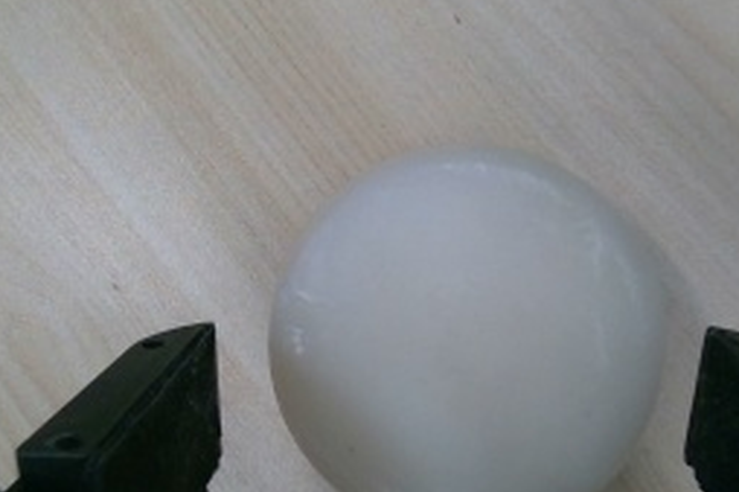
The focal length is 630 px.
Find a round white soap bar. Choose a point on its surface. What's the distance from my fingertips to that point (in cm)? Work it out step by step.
Where the fingertips would meet: at (441, 347), depth ≈ 11.2 cm
Round white soap bar: at (466, 333), depth ≈ 9.6 cm
Forward = object depth − fingertip depth = 9.6 − 11.2 = -1.6 cm
Right of the fingertips ≈ 0.3 cm
Down from the fingertips ≈ -0.3 cm
Straight-line distance = √(forward² + right² + down²) = √((-1.6)² + 0.3² + (-0.3)²) = 1.7 cm
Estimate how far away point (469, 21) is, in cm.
13.2
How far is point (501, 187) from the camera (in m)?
0.098
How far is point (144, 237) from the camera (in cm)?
13.7
